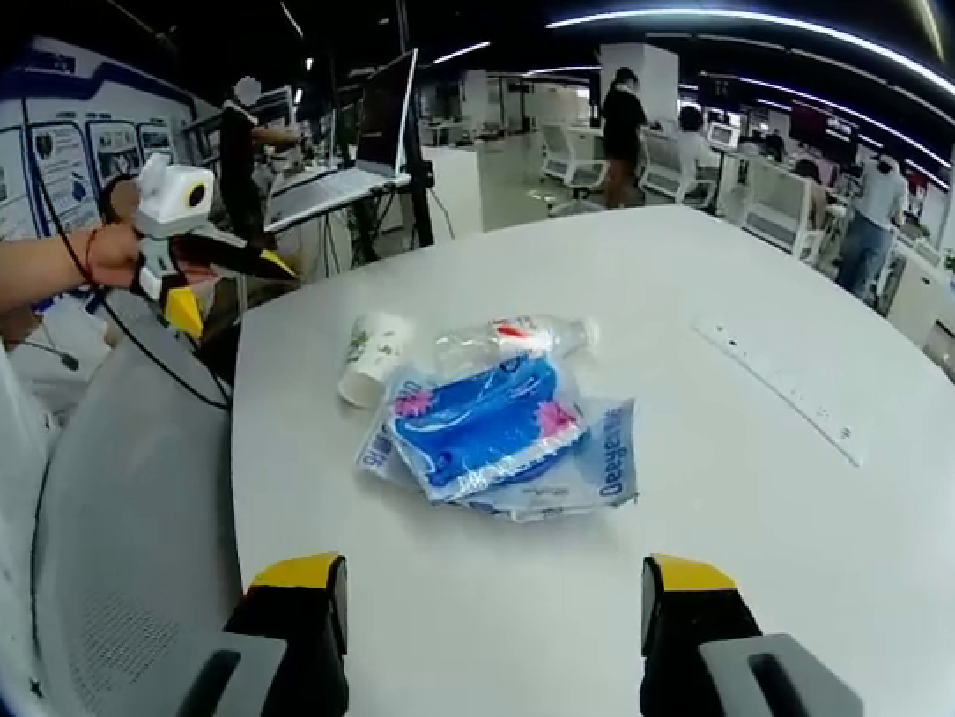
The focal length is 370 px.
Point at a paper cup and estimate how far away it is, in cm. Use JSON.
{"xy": [369, 358], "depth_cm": 34.0}
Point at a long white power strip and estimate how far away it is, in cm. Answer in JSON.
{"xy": [788, 390], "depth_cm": 34.4}
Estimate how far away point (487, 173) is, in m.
4.118
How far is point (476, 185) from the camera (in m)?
1.933
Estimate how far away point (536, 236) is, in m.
0.687
